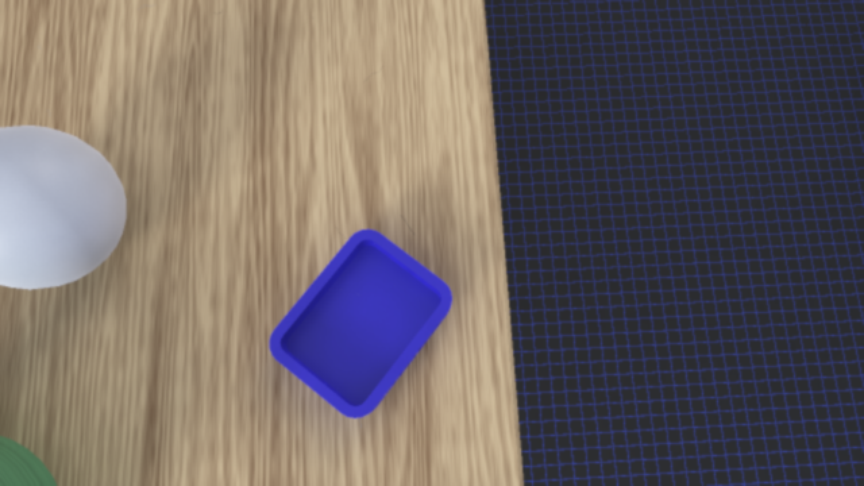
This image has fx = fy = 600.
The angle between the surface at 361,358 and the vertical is 90°.
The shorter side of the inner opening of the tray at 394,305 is 2 inches.
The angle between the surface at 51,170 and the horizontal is 40°.
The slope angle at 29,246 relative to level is 50°.
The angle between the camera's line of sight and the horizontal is 77°.
